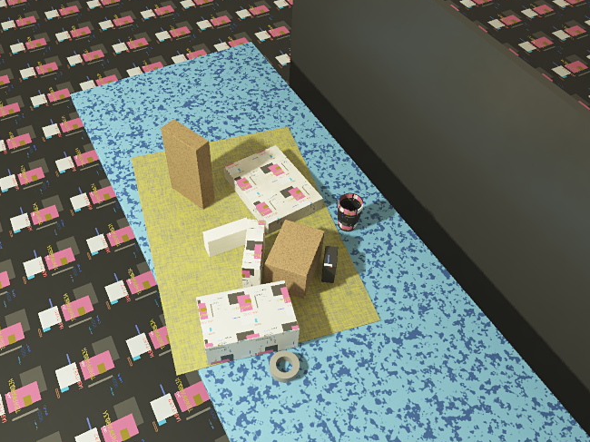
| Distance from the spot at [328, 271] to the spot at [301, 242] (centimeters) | 8.1 |
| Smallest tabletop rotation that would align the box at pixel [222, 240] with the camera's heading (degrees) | 61 |
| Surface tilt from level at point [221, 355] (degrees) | 90 |
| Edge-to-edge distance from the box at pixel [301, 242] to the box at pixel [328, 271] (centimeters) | 0.9 |
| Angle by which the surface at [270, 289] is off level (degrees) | 0 |
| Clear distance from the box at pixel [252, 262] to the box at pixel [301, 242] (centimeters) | 0.8 |
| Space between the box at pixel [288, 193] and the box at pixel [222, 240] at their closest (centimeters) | 3.7 |
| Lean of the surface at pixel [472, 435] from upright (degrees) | 90 |
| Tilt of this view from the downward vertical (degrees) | 39 |
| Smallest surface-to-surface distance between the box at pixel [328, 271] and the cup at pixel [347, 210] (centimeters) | 8.7 |
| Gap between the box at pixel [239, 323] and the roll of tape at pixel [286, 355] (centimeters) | 0.9 |
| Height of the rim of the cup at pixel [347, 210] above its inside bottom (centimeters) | 7.1 |
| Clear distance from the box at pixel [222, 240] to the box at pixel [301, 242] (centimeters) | 6.6 |
